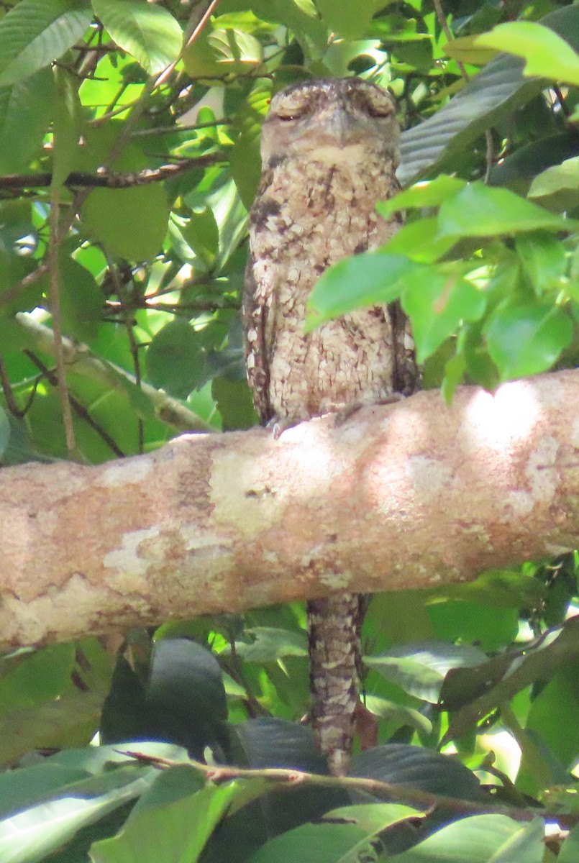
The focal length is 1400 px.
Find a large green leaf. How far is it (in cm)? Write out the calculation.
Location: (417, 771)
Opposite edges: (353, 756), (479, 784)
Size in the image = sqrt((479 - 353)**2 + (784 - 756)**2) = 129 px
Real size ~ 9.1 cm
Distance = focal length * real size / size in the image = 1400 * 9.1 / 129 = 98.8 cm
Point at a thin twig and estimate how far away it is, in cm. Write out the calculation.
Location: (57, 323)
Opposite edges: (52, 185), (73, 460)
Size in the image = sqrt((73 - 52)**2 + (460 - 185)**2) = 276 px
Real size ~ 21.9 cm
Distance = focal length * real size / size in the image = 1400 * 21.9 / 276 = 111.1 cm
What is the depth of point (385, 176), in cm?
125.6
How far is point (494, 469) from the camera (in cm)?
87.2
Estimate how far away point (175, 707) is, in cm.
101.9
